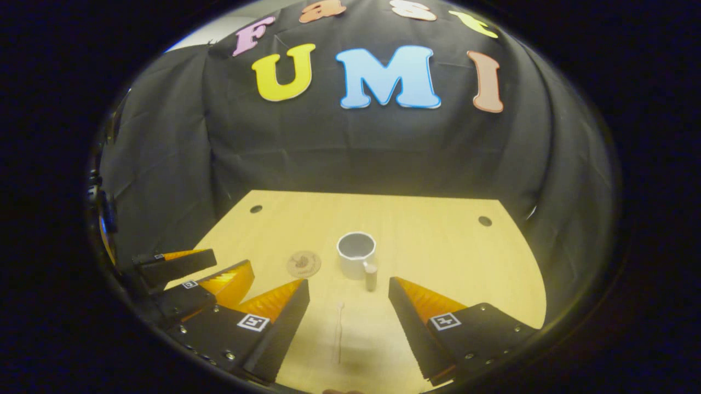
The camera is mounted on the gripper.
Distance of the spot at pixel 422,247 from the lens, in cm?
42.7 centimetres
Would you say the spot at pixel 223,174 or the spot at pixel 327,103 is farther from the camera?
the spot at pixel 223,174
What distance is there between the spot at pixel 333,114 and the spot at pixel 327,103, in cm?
5.9 centimetres
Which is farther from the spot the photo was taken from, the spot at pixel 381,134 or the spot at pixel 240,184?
the spot at pixel 240,184
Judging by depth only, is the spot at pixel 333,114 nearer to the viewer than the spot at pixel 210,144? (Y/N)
Y
